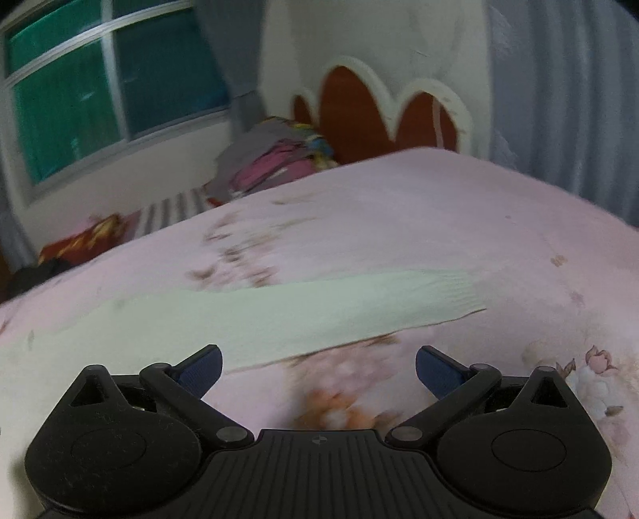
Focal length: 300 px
Question: what is distance of point (159, 73) to the camera
Roughly is fine. Spell it out.
Answer: one thousand three hundred twenty-seven millimetres

Question: Of point (231, 301) and point (243, 217), which sits deeper in the scene?
Answer: point (243, 217)

Question: Determine whether point (184, 46) or the bare pink floral bed cover near (399, 239) is closer to the camera.
Answer: the bare pink floral bed cover near (399, 239)

Question: Point (256, 187): less than 700 millimetres from camera?
Answer: no

Question: 2000 millimetres — is point (478, 141) closer than that to the camera?
Answer: yes

Question: distance camera point (374, 139)
Roughly is fine. Spell it out.
Answer: one thousand one hundred thirty-six millimetres

Question: How far would I have to move to get from the bare pink floral bed cover near (399, 239) to point (243, 217) in a straight line? Roughly is fine. Spell it out.
Answer: two hundred seventy-four millimetres

